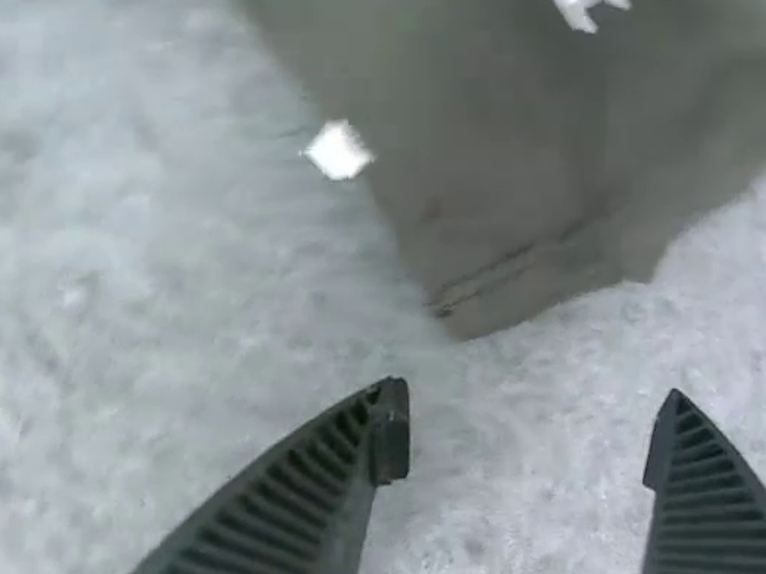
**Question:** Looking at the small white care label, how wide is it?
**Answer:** Around 1.8 cm

